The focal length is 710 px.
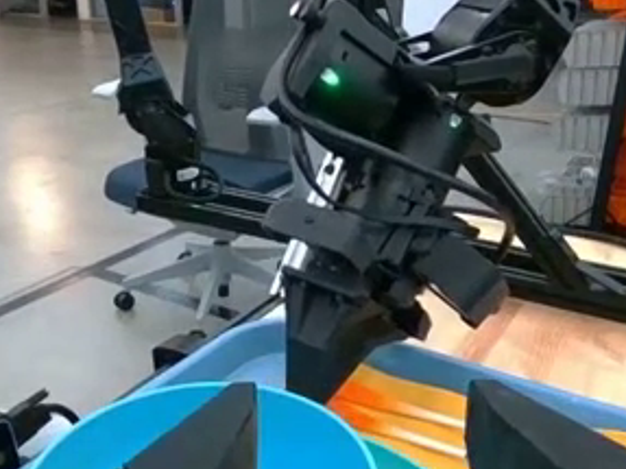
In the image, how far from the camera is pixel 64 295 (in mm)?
2488

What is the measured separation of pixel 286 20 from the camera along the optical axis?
2.170 m

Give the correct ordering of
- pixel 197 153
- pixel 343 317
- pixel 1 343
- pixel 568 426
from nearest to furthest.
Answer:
pixel 568 426, pixel 343 317, pixel 197 153, pixel 1 343

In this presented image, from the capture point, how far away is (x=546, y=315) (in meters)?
0.607

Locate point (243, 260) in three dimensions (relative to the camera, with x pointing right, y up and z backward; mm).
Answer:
(-242, -93, -2425)

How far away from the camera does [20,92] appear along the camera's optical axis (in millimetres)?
5354

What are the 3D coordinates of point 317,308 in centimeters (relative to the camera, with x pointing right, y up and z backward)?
(0.2, -4.6, -42.9)

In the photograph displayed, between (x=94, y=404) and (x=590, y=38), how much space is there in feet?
6.477

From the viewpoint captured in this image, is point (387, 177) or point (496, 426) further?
point (387, 177)

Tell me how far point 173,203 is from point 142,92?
12.8 cm

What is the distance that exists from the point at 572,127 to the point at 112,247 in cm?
185.6

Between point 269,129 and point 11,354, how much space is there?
3.417 ft

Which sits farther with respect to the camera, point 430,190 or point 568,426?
point 430,190

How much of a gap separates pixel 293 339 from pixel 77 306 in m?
2.149

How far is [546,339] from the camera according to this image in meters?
0.572

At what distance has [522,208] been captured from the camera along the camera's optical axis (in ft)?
2.008

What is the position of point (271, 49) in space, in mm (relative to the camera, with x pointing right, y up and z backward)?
(-129, 561, -2197)

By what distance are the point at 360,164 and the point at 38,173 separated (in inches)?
147.36

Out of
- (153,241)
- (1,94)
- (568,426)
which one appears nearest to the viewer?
(568,426)

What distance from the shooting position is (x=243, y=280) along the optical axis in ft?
8.261

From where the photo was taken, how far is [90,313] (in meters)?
2.365

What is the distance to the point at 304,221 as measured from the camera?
38.0 cm

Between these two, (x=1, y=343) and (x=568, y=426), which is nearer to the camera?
(x=568, y=426)
